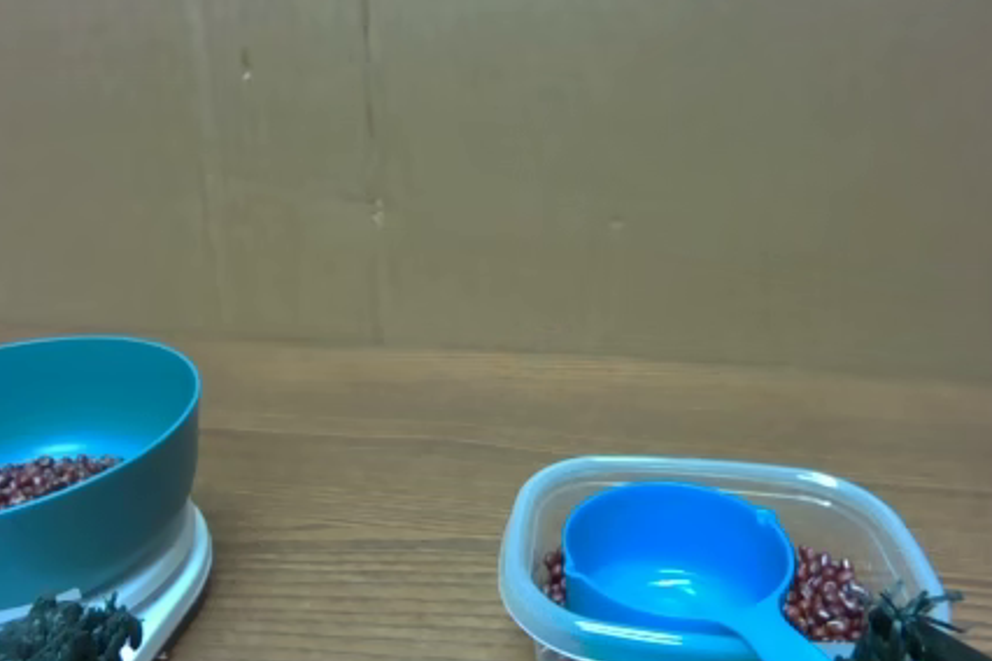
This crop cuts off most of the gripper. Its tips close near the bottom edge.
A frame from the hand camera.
* **the bowl seen at (94, 394) depth estimate:** 40.2 centimetres
* **lateral move to align with the bowl seen at (94, 394):** 21.3 centimetres left
* **end effector to the small blue scoop axial:** 19.5 centimetres
